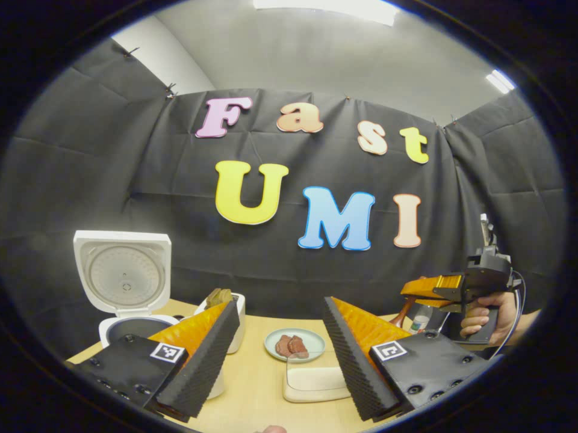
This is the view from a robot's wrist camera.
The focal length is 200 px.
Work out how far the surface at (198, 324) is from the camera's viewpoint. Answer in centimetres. Somewhere near 9.9 cm.
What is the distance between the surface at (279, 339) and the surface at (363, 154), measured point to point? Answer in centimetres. Best guess: 104.7 cm.
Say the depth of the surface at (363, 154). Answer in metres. Its depth is about 0.911 m.
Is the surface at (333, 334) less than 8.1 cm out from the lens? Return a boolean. False
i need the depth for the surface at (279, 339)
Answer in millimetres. 591 mm.
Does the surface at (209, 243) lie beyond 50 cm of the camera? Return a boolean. True
